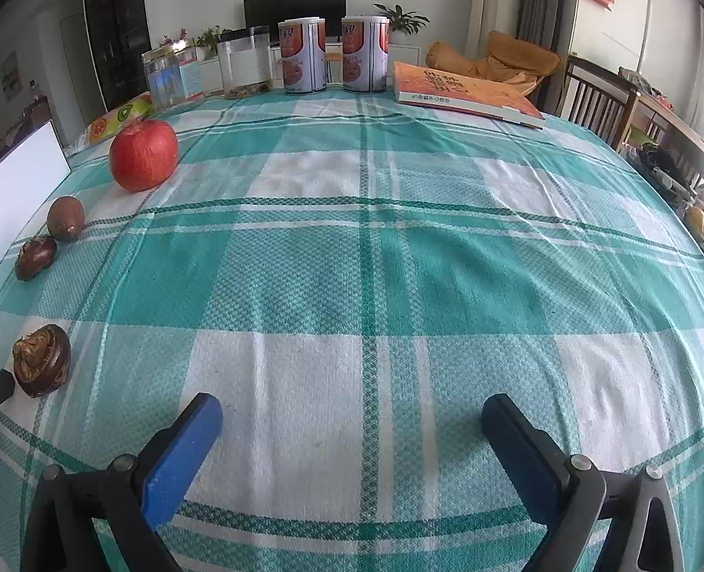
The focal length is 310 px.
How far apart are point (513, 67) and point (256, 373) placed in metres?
2.235

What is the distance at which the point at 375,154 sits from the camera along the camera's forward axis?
23.4 cm

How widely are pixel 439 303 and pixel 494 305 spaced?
0.094 feet

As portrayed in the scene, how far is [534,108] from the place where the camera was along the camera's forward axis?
0.328 meters

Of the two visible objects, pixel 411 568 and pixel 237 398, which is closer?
pixel 411 568

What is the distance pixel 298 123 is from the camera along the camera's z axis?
28.9 centimetres

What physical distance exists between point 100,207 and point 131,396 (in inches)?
8.39

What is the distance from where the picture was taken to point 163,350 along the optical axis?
0.120 m

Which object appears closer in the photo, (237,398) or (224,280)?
(237,398)

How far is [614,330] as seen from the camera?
0.127 m

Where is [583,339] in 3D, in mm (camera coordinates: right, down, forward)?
(120, 25, 125)

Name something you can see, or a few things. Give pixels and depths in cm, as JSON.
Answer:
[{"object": "orange book", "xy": [460, 90], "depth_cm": 33.3}, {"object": "apple", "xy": [143, 154], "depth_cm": 18.8}]

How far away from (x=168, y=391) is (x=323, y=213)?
13.0 centimetres

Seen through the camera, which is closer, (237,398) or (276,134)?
(237,398)

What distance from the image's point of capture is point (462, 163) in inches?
8.99

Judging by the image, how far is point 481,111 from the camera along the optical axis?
0.322 meters

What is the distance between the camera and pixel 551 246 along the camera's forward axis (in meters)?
0.168

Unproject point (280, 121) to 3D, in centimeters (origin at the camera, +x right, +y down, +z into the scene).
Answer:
(-7.7, -18.2, 29.7)
